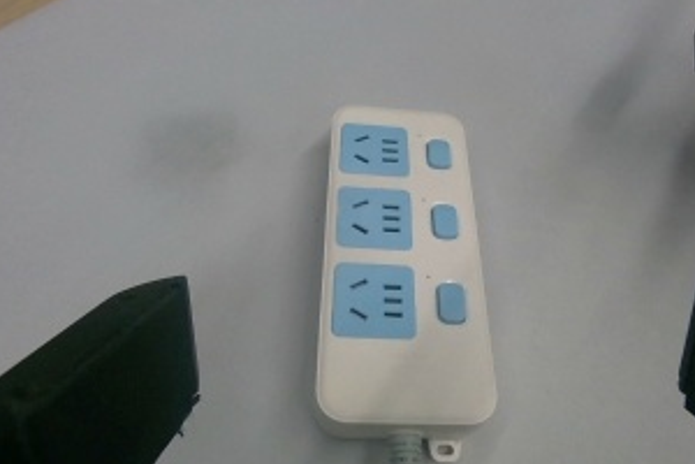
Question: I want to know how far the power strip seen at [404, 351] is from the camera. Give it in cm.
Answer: 20.1 cm or so.

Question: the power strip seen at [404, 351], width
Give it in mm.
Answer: Maybe 70 mm.

